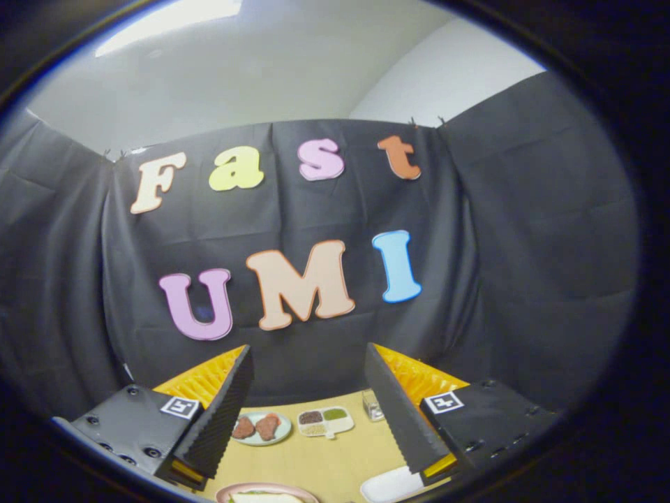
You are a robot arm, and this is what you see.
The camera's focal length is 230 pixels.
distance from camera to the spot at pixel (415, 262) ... 82.1 centimetres
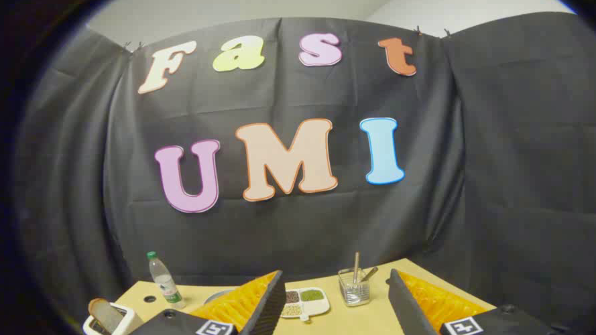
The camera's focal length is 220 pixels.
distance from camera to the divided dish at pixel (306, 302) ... 52.2 centimetres
